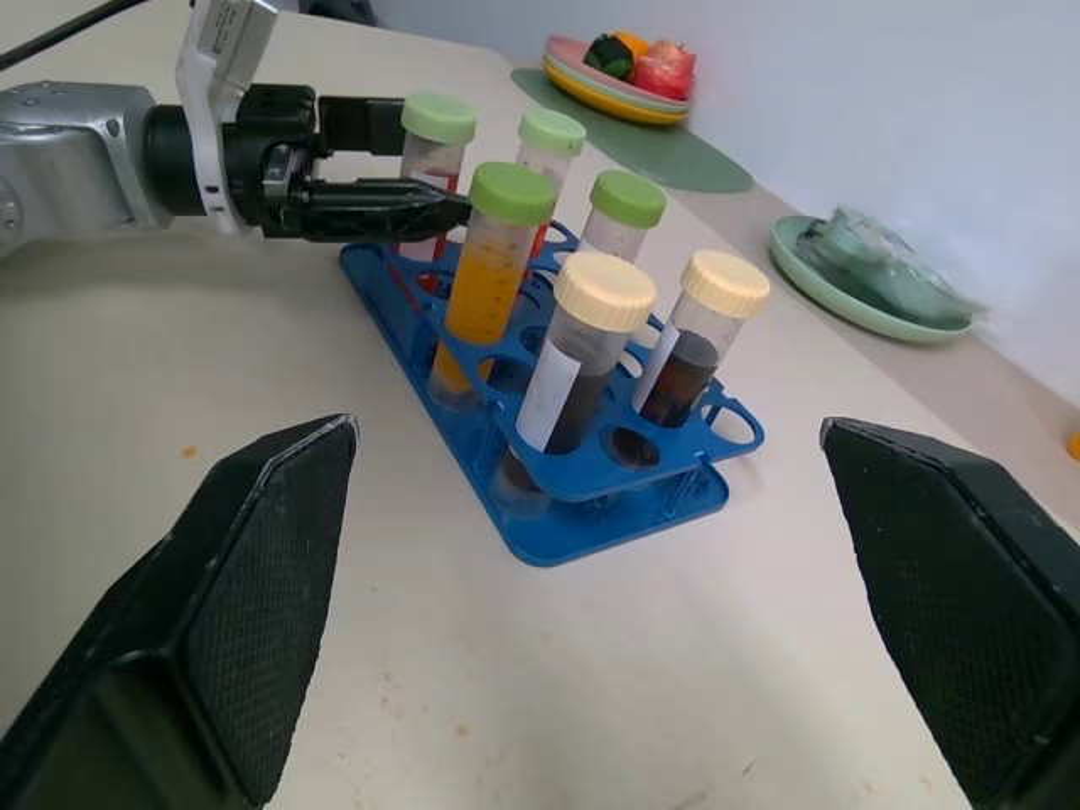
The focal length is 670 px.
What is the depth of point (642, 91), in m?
0.78
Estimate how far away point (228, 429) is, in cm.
27.9
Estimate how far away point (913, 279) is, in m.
0.57
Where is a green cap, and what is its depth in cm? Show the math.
Position in the image: (432, 117)
Edge pixels: (404, 109), (475, 127)
Span in pixels = sqrt((475 - 404)^2 + (127 - 109)^2) = 73 px
Actual span ≈ 3.4 cm
Depth = focal length * actual span / span in pixels = 670 * 3.4 / 73 = 31.2 cm
